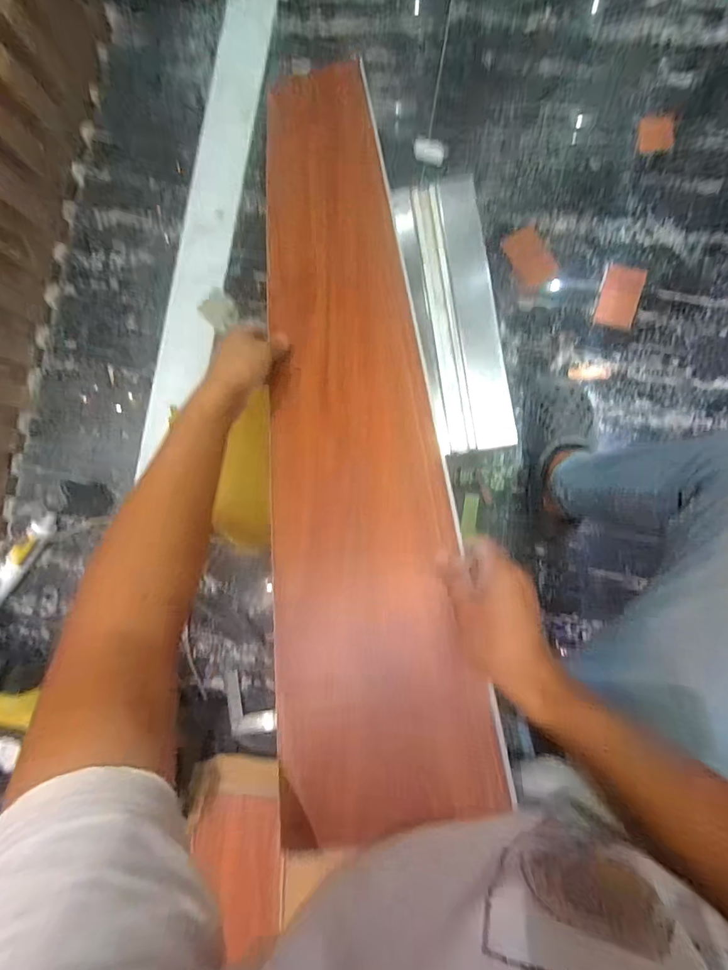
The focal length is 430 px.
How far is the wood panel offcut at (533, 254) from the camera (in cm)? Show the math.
Edge pixels: (514, 230), (543, 285)
True size ≈ 12.7 cm
Size in pixels = √((543 - 514)² + (285 - 230)²) = 62 px
Distance = focal length × true size / size in pixels = 430 × 12.7 / 62 = 88.1 cm
